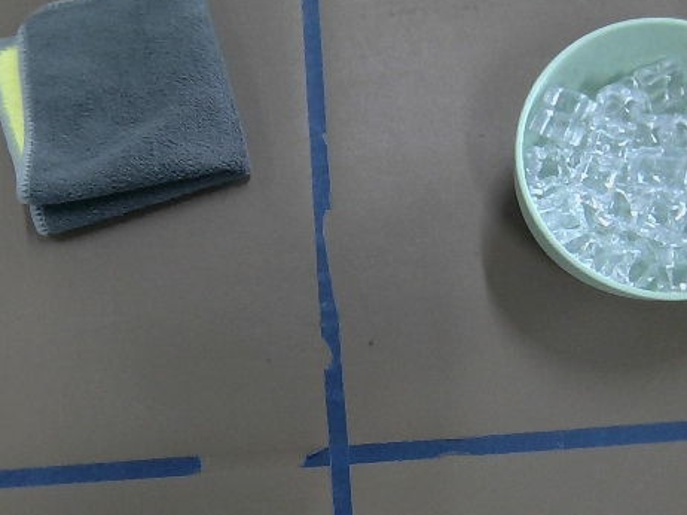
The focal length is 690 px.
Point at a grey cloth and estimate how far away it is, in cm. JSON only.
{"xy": [133, 122], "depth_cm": 37.3}
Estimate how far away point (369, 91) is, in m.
0.385
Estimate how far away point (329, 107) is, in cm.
38.5
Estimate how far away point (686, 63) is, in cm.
33.8
